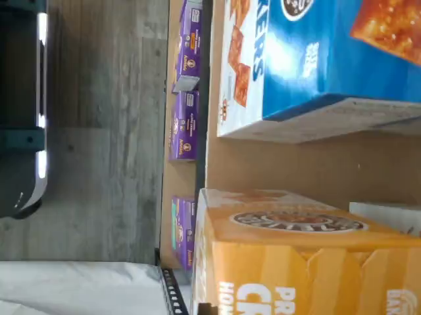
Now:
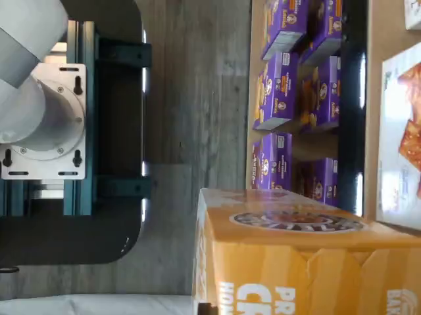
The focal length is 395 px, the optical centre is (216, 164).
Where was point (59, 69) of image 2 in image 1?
out of view
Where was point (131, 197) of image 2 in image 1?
[23, 149]
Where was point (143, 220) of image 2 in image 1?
[40, 177]
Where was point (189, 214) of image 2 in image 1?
[107, 179]
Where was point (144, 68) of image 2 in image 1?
[40, 14]
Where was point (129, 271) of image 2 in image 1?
[42, 238]
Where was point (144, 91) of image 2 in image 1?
[43, 42]
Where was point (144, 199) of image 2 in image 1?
[40, 154]
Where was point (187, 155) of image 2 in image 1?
[105, 119]
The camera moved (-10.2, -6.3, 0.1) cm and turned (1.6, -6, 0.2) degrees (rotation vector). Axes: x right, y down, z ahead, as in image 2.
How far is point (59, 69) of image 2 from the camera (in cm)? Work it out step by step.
Same point in image 1: out of view, so can't triangulate
Depth: about 65.5 cm
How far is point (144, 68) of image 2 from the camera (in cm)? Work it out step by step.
Same point in image 1: (40, 14)
Lens distortion: small
Without the rotation = (40, 14) rotated by (-1.6, 6, -0.2) degrees = (89, 33)
Parallax in x = 89 - 144 = -55 px
Pixels from centre = 89 - 216 = -127 px
Depth = (focal length * move right - pixels from centre * move ahead) / parallax = (395 * (-10.2) - (-127) * 0.1) / (-55) = (-4029 - (-12.7)) / (-55) = -4016.3 / (-55) = 73.0 cm
